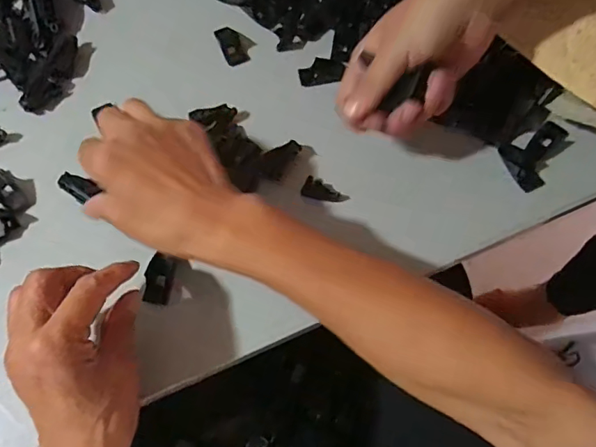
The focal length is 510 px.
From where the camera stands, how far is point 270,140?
16.77 inches

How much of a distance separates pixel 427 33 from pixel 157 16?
279 millimetres

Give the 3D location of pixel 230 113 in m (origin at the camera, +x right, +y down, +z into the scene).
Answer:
(-0.057, -0.092, 0.425)

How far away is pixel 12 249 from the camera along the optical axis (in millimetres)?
389

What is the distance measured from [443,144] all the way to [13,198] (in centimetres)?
35.4

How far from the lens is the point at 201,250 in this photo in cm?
30.7

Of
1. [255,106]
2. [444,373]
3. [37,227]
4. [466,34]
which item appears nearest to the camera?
[444,373]

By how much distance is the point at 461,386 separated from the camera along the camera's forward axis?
293mm

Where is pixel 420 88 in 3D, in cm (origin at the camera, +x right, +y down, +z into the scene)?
(8.3, -9.1, 34.3)

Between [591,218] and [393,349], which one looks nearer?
[393,349]

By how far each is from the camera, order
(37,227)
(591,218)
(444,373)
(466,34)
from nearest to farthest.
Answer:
(444,373) < (466,34) < (37,227) < (591,218)

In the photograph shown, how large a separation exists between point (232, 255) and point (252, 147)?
14.0 centimetres

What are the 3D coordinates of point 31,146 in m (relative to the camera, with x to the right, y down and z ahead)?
(-0.225, -0.065, 0.430)

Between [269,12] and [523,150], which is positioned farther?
[269,12]

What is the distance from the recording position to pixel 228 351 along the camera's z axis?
1.174 ft

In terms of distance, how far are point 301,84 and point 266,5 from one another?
95 millimetres

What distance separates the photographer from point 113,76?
45.5 centimetres

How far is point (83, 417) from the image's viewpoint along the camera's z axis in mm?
276

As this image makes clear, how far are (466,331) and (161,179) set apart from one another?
0.651 feet

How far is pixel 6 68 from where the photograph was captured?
0.45m

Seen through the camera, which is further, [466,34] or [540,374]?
[466,34]

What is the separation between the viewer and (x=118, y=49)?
46.5cm

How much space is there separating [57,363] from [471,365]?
226 millimetres
